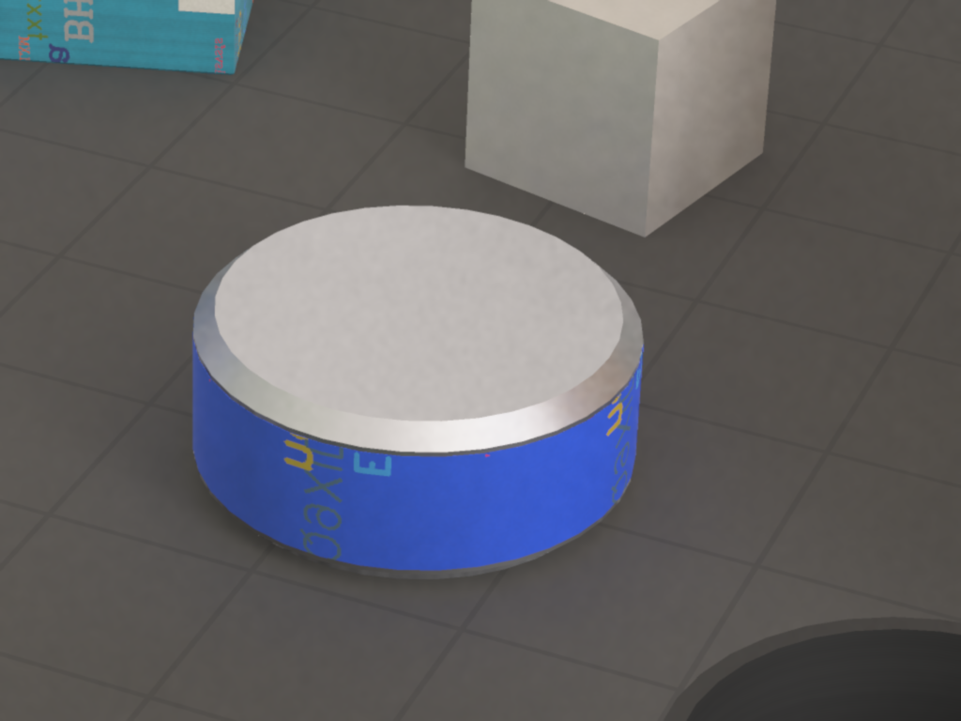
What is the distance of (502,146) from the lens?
83.1 centimetres

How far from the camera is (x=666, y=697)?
0.683 metres

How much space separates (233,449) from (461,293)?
0.055 meters

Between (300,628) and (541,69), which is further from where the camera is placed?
(541,69)

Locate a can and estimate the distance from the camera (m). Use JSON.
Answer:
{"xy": [416, 391], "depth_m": 0.699}

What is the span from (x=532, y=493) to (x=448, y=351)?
3.2cm

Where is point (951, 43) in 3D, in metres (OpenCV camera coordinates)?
(0.110, -0.074, 0.899)

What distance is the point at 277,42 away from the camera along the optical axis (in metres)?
0.886

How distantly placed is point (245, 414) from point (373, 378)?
0.024 m

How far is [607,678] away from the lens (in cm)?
68.7

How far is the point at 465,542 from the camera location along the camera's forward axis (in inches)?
27.64

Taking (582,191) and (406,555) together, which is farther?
(582,191)

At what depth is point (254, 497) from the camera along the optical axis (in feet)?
2.327

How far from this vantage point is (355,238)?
744 millimetres

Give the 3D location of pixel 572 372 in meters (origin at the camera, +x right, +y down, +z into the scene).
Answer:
(0.017, 0.002, 0.707)

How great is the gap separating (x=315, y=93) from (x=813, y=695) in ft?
1.079

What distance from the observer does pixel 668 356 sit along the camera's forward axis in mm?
779

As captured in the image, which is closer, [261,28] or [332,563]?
[332,563]
